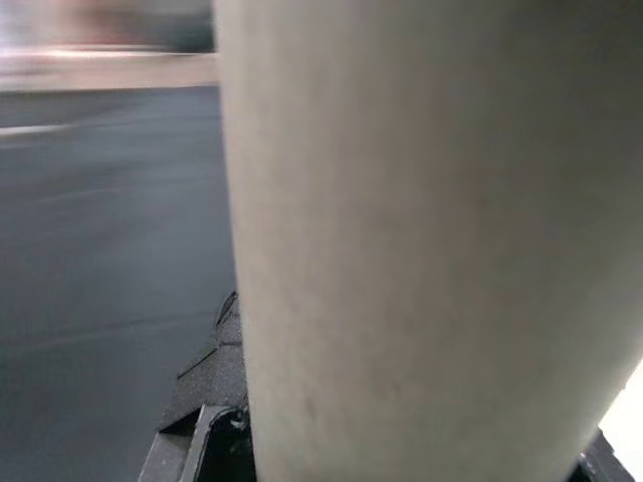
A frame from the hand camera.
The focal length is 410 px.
(1) depth from camera for the leg at (422, 230)
Reply in plain English.
Solution: The depth is 41mm.
(2) Estimate the distance from the camera to the spot at pixel (362, 129). Reply in plain English.
Solution: Roughly 39mm from the viewpoint.
(3) Find the depth of the spot at pixel (304, 283). Reply in plain English.
Solution: The depth is 48mm.
(4) Give an estimate of the distance between the leg at (422, 230) and the spot at pixel (493, 126). Reply in plain English.
Solution: It comes to 12mm.
